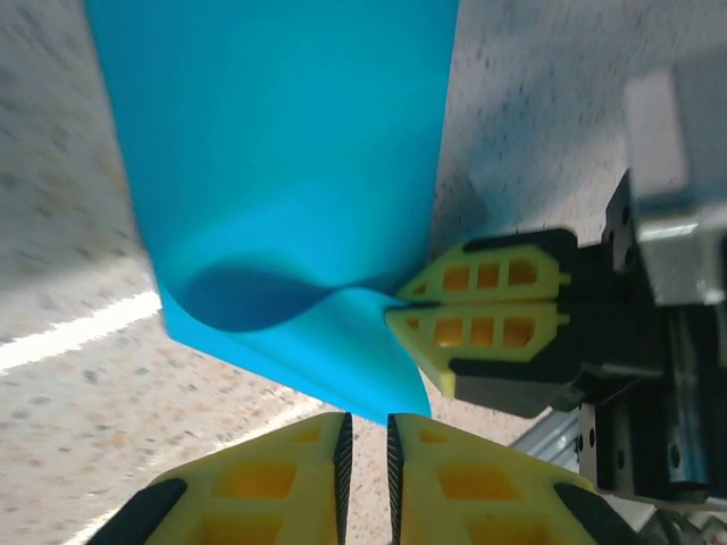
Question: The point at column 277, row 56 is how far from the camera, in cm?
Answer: 11.5

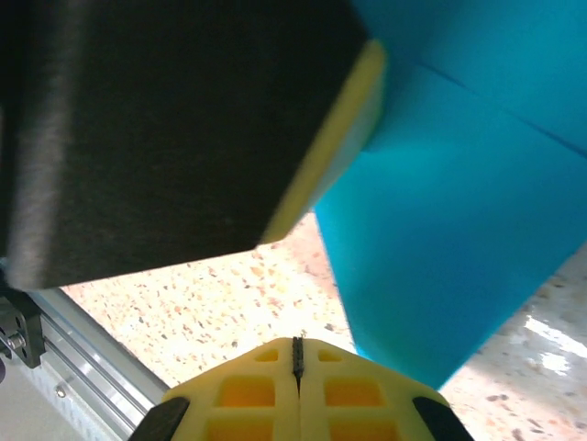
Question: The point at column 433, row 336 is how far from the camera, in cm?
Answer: 9.6

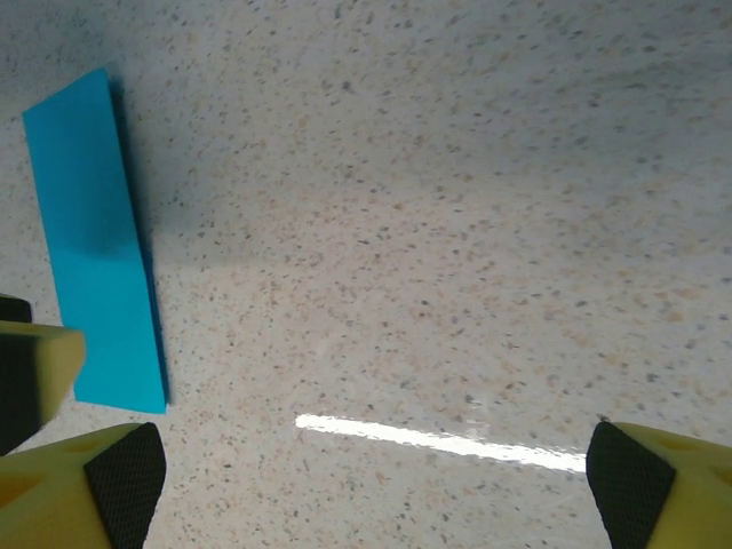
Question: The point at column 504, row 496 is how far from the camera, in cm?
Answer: 18.6

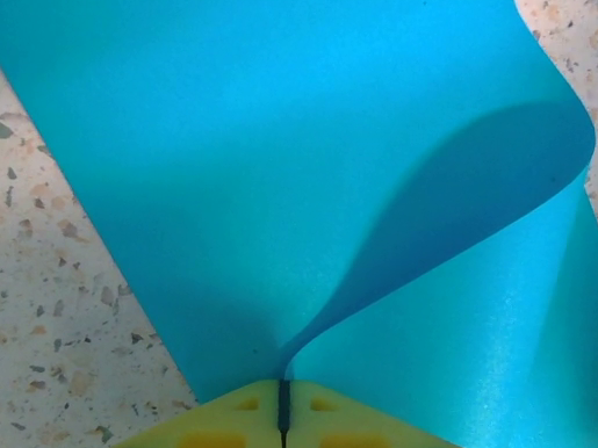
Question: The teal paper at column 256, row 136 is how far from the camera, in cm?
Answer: 8.9

